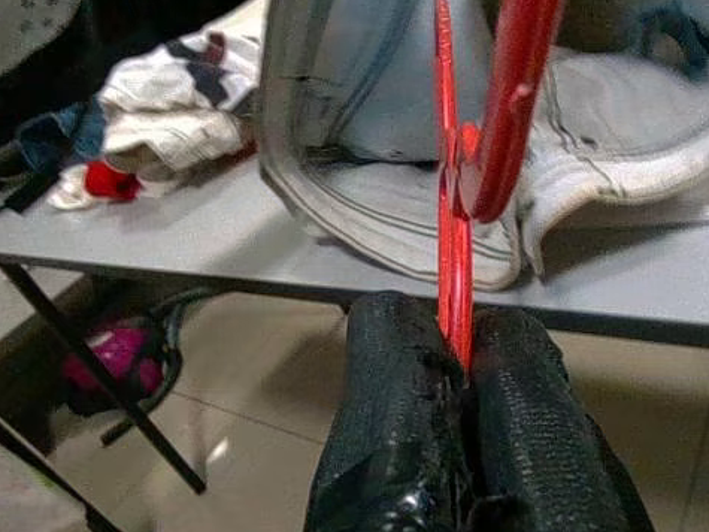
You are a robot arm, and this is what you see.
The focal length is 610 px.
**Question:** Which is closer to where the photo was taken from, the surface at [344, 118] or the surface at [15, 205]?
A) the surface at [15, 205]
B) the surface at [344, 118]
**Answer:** B

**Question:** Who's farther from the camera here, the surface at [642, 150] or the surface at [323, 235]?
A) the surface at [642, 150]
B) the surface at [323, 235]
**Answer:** B

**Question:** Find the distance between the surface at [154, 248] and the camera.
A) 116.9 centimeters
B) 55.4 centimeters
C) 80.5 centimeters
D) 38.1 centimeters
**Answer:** B

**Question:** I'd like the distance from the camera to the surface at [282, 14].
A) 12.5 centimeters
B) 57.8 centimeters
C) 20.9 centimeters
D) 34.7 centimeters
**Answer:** D

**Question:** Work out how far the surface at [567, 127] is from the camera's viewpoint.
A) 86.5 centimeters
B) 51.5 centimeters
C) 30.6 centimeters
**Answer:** C

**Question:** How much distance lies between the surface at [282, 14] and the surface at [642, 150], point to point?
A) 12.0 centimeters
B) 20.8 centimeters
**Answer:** B

